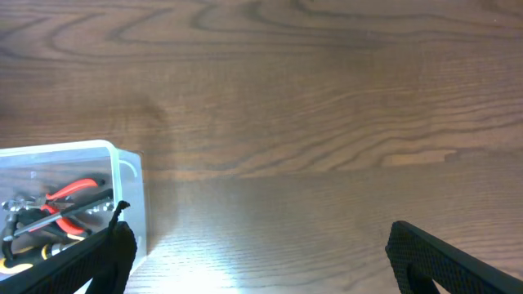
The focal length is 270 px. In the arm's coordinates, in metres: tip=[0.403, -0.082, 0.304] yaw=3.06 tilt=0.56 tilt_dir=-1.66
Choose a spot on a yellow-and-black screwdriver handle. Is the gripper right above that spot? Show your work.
Yellow-and-black screwdriver handle: at (29, 256)
Spot straight below the gripper: (259, 196)
Offset right in the image ≈ -0.320 m
Offset up in the image ≈ -0.083 m
Image right, in the arm's axes = (cos(yaw), sin(yaw)) = (cos(3.06), sin(3.06)) = (-0.997, 0.082)
Image up, in the arm's axes = (-sin(yaw), cos(yaw)) = (-0.082, -0.997)
Move = offset right × image right + offset up × image up = -0.320 × (-0.997, 0.082) + (-0.083) × (-0.082, -0.997) = (0.326, 0.057) m
Goal = tip + move = (0.403, -0.082) + (0.326, 0.057) = (0.729, -0.025) m
Distance to move = √(0.326² + 0.057²) = 0.331 m
Lined up (within 0.02 m)? 0.331 ≥ 0.02, so no
